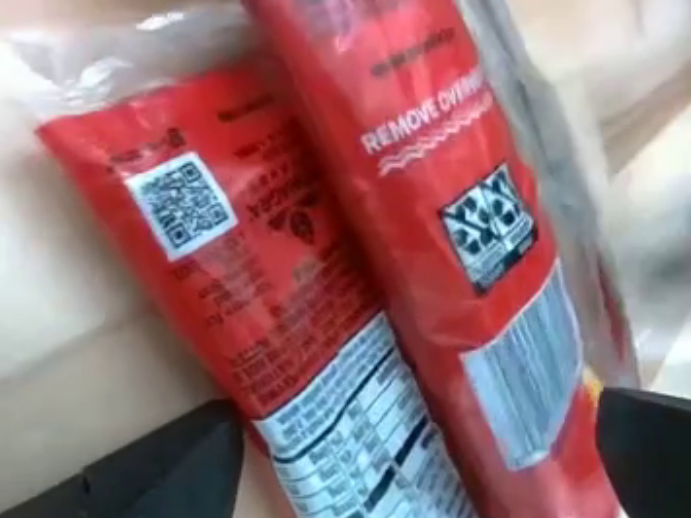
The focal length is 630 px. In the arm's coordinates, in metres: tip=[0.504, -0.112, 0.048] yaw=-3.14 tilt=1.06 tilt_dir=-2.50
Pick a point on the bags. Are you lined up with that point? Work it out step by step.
Bags: at (394, 287)
Going straight down, the gripper lands at: (417, 421)
Offset right in the image ≈ -0.013 m
Offset up in the image ≈ 0.021 m
Image right, in the arm's axes = (cos(yaw), sin(yaw)) = (cos(-3.14), sin(-3.14)) = (-1.000, -0.002)
Image up, in the arm's axes = (-sin(yaw), cos(yaw)) = (0.002, -1.000)
Move = offset right × image right + offset up × image up = -0.013 × (-1.000, -0.002) + 0.021 × (0.002, -1.000) = (0.013, -0.021) m
Goal = tip + move = (0.504, -0.112) + (0.013, -0.021) = (0.517, -0.133) m
Distance to move = √(0.013² + (-0.021)²) = 0.025 m
Lined up (within 0.02 m)? 0.025 ≥ 0.02, so no
